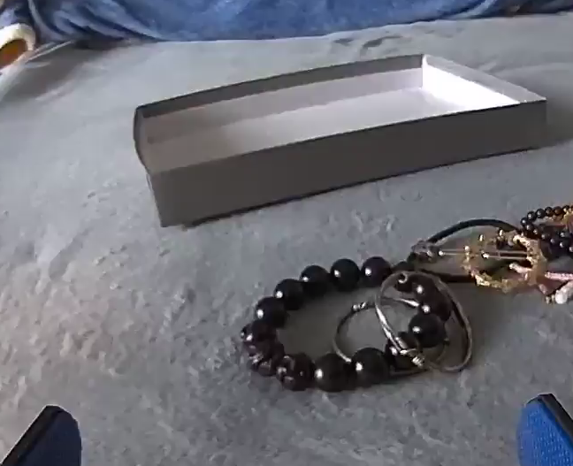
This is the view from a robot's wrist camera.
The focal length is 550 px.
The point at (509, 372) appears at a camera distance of 19 centimetres.
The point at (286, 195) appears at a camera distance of 34 centimetres.
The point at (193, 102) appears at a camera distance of 48 centimetres.
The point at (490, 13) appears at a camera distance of 102 centimetres.
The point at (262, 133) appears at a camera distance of 46 centimetres.
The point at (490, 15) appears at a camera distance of 103 centimetres.
